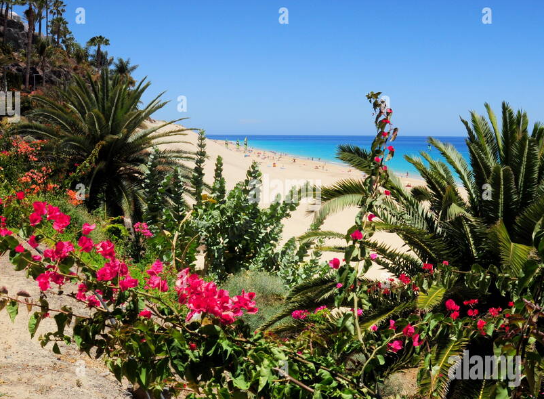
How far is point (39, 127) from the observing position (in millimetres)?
12374

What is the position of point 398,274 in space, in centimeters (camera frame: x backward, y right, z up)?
(-581, 141, -84)

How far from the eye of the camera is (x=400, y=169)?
70.8m

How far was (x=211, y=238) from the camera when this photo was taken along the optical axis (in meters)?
9.77

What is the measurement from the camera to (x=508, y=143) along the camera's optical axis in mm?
6216

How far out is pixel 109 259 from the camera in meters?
2.10

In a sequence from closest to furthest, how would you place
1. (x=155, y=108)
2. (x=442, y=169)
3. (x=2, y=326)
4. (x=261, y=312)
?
(x=2, y=326), (x=442, y=169), (x=261, y=312), (x=155, y=108)

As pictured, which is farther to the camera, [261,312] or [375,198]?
[261,312]

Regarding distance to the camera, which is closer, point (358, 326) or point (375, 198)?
point (358, 326)

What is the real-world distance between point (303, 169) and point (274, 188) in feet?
72.9

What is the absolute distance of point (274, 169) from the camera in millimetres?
49322

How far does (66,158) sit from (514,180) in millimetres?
9320

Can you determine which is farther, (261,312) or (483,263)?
(261,312)

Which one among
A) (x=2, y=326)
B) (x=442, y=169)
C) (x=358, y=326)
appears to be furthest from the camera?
(x=442, y=169)

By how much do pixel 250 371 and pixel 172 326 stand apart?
368 millimetres

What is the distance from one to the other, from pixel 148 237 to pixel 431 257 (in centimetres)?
401

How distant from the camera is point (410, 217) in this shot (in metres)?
5.91

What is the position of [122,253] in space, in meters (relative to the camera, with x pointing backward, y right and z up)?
(-8.93, -2.50, -0.92)

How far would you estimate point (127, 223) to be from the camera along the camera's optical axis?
1186cm

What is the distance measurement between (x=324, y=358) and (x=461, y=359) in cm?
346

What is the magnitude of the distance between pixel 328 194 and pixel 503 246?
86.7 inches

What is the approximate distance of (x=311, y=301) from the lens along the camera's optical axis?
6047 mm

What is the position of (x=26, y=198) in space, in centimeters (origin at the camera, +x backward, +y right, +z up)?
(-858, -393, 1)
